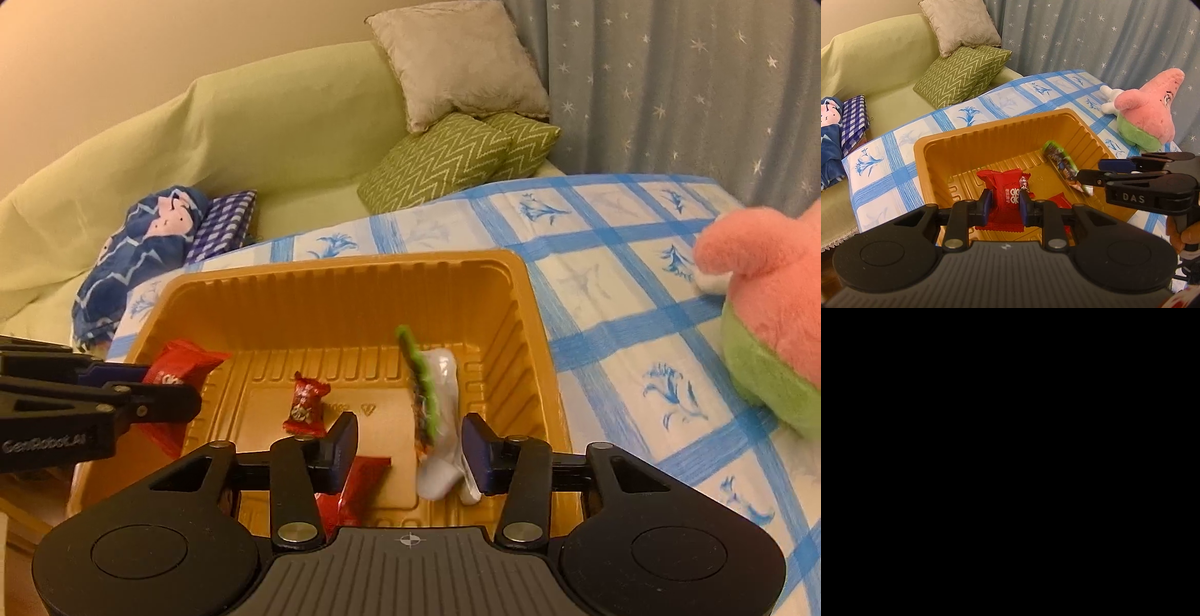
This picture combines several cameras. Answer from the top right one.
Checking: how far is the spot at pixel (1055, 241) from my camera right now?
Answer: 6.0 cm
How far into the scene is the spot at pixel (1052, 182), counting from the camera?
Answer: 27.8 cm
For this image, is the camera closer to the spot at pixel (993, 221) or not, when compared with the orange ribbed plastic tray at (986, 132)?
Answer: Yes
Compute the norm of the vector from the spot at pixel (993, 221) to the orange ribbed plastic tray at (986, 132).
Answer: 13.1 cm
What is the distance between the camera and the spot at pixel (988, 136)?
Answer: 24.9 cm
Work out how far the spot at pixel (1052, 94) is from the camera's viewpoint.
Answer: 45.2 cm
